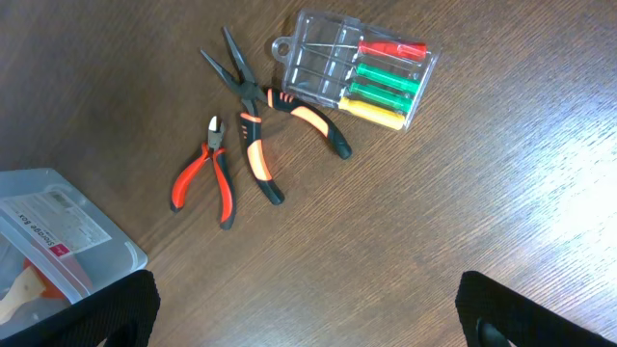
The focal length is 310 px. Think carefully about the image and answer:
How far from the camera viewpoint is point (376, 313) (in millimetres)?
308

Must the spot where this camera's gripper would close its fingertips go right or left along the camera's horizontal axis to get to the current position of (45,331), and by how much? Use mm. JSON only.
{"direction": "left", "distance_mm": 50}

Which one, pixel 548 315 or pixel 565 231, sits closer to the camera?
pixel 548 315

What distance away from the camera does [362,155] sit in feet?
0.930

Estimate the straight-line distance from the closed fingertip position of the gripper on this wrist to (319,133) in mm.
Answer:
207

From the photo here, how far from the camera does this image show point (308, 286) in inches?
12.57

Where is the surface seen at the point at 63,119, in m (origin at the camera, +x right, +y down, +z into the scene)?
(-0.275, -0.060, 0.351)

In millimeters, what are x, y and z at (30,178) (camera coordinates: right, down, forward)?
(-288, 7, 324)

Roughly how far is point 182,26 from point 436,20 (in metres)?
0.230

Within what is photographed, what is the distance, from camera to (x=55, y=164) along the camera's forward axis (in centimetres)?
36.4

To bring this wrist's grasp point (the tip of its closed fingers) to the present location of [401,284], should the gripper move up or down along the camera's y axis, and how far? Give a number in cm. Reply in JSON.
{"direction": "down", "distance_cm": 7.2}

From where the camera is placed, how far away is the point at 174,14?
0.300 meters

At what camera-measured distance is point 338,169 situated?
11.44 inches

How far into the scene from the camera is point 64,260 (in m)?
0.281

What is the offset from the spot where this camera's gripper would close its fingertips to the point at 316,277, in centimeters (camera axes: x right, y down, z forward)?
(1.1, 7.1, 22.1)

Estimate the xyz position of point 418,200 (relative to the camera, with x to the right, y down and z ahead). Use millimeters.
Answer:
(101, 26, 280)

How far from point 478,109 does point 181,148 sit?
0.280 metres

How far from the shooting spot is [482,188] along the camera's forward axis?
266mm

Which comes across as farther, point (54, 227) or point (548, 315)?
point (54, 227)

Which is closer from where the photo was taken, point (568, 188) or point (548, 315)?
point (548, 315)

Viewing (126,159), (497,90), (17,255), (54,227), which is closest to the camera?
(497,90)

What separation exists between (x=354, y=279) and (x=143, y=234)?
23.9cm

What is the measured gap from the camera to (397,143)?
10.82 inches

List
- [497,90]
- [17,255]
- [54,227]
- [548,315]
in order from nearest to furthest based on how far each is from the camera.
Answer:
[548,315] < [497,90] < [54,227] < [17,255]

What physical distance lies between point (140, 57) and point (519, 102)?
0.351m

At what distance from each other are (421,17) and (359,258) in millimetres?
219

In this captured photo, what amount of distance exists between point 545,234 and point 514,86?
5.02 inches
